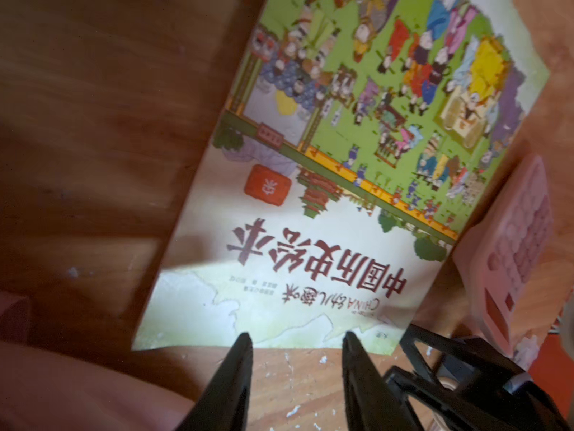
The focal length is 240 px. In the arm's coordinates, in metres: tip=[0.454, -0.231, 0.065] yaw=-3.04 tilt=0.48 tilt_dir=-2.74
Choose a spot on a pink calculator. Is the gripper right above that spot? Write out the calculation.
Pink calculator: at (499, 249)
Going straight down, the gripper lands at: (258, 285)
Gap right in the picture ≈ 0.192 m
Gap up in the picture ≈ -0.014 m (measured in the arm's xy plane; from this camera angle, the point appears above the landing spot)
Picture right, in the arm's axes = (cos(yaw), sin(yaw)) = (cos(-3.04), sin(-3.04)) = (-0.995, -0.101)
Picture up, in the arm's axes = (-sin(yaw), cos(yaw)) = (0.101, -0.995)
Move = gap right × picture right + gap up × picture up = 0.192 × (-0.995, -0.101) + (-0.014) × (0.101, -0.995) = (-0.192, -0.005) m
New position = tip + move = (0.454, -0.231) + (-0.192, -0.005) = (0.262, -0.236) m
Length of the move = √((-0.192)² + (-0.005)²) = 0.192 m
Lined up (within 0.02 m)? 0.192 ≥ 0.02, so no
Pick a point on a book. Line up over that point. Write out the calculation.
Book: at (382, 97)
Going straight down, the gripper lands at: (258, 285)
Gap right in the picture ≈ 0.069 m
Gap up in the picture ≈ 0.088 m
Picture right, in the arm's axes = (cos(yaw), sin(yaw)) = (cos(-3.04), sin(-3.04)) = (-0.995, -0.101)
Picture up, in the arm's axes = (-sin(yaw), cos(yaw)) = (0.101, -0.995)
Move = gap right × picture right + gap up × picture up = 0.069 × (-0.995, -0.101) + 0.088 × (0.101, -0.995) = (-0.060, -0.095) m
New position = tip + move = (0.454, -0.231) + (-0.060, -0.095) = (0.394, -0.326) m
Length of the move = √((-0.060)² + (-0.095)²) = 0.112 m
Lined up before the move (within 0.02 m)? 0.112 ≥ 0.02, so no
